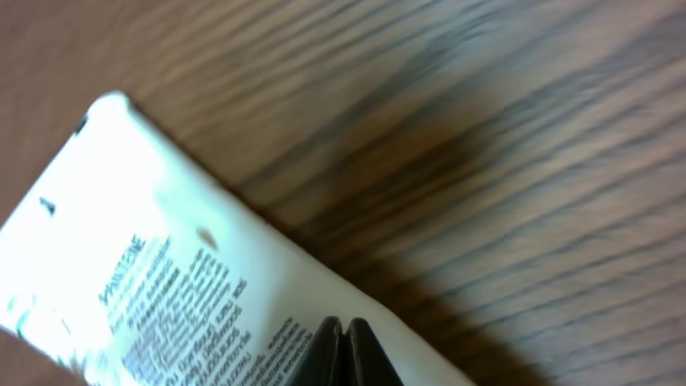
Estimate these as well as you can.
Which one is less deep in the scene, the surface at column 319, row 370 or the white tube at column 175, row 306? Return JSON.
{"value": "surface at column 319, row 370"}
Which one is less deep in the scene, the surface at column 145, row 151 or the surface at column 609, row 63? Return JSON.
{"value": "surface at column 609, row 63"}
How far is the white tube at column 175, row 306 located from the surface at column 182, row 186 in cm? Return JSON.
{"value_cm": 3.5}
